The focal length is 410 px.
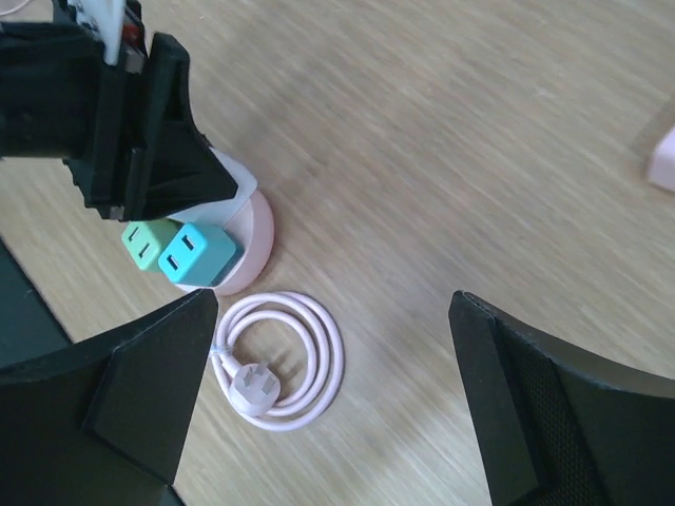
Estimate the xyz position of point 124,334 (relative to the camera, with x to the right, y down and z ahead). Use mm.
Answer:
(-51, 20, 98)

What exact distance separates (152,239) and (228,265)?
0.06 metres

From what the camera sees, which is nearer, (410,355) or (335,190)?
(410,355)

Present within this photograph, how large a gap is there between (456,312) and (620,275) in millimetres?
204

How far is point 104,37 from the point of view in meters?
0.18

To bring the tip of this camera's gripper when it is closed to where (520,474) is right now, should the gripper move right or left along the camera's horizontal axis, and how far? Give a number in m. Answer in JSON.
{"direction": "right", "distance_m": 0.044}

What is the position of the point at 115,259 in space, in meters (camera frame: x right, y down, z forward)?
(-0.213, 0.007, 0.391)

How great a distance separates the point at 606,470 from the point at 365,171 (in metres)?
0.29

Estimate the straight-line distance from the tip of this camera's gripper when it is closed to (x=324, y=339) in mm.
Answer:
183

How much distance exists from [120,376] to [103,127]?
146 millimetres

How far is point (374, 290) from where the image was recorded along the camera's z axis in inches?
12.75

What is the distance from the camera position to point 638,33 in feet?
0.99

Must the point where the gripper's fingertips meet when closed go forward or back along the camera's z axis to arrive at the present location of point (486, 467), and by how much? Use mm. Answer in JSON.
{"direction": "back", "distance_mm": 34}

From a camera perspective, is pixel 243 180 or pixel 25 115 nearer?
pixel 25 115

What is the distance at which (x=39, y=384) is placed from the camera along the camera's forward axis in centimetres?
6.4

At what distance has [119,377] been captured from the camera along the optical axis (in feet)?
0.28

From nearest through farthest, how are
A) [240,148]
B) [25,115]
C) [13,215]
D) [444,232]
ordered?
[25,115]
[444,232]
[240,148]
[13,215]

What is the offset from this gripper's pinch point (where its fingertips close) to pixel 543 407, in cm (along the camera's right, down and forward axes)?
(4.5, 1.4, -6.6)

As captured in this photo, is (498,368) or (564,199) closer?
(498,368)

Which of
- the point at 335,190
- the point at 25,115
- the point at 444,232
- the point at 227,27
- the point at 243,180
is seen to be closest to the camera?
the point at 25,115

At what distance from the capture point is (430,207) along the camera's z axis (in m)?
0.32

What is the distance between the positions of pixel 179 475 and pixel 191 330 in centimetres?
28.5

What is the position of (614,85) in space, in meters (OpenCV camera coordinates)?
(0.203, -0.123, 0.301)

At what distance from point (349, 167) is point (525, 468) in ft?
0.93

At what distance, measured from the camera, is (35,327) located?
1.313 ft

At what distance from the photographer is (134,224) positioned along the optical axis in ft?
0.97

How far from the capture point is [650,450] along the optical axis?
0.186ft
